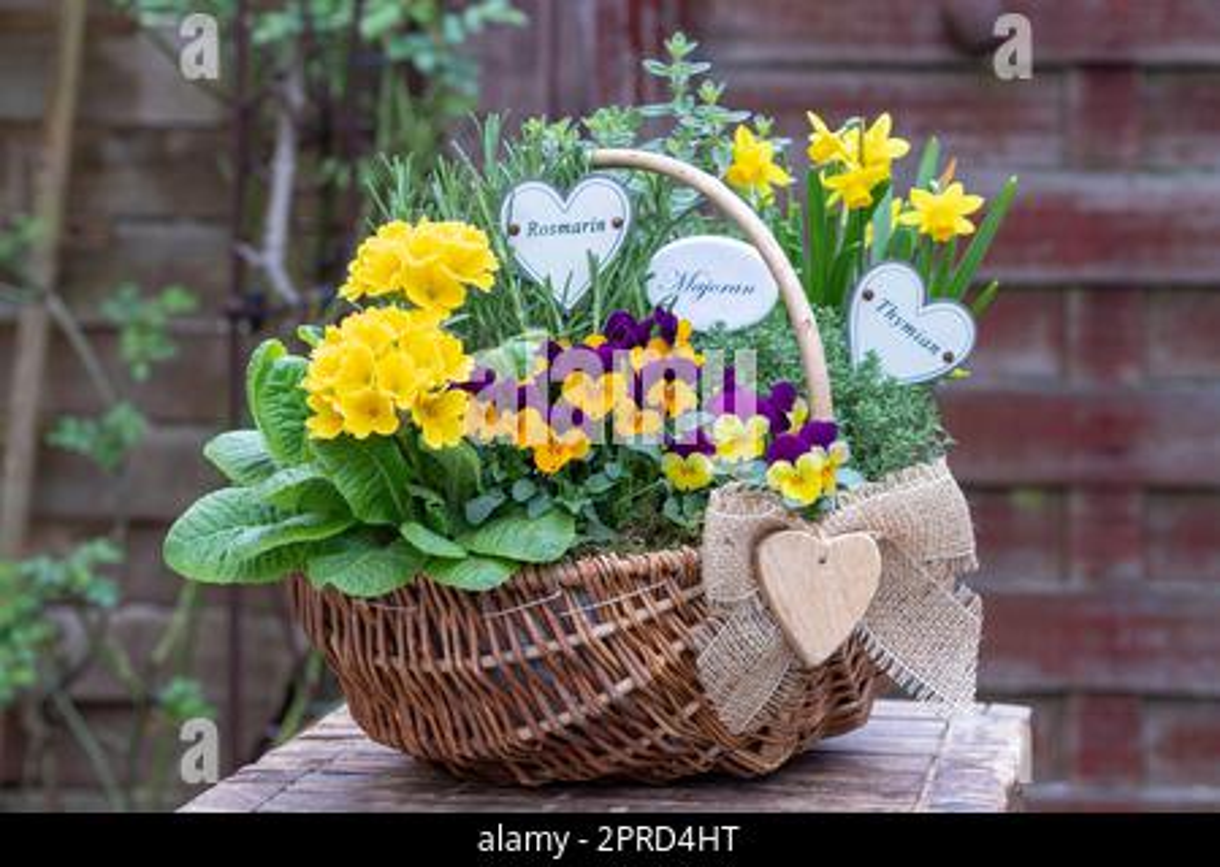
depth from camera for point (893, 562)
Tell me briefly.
Its depth is about 1.91m.
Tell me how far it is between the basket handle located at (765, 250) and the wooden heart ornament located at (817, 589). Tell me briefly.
I get 0.20m.
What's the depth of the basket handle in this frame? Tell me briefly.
I'd estimate 1.89m.
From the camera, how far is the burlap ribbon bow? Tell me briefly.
The burlap ribbon bow sits about 1.92m away.
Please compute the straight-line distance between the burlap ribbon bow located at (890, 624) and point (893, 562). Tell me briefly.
About 0.04m.
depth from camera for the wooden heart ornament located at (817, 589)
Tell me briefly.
It's about 1.87m away.
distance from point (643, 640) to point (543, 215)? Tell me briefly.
~0.27m
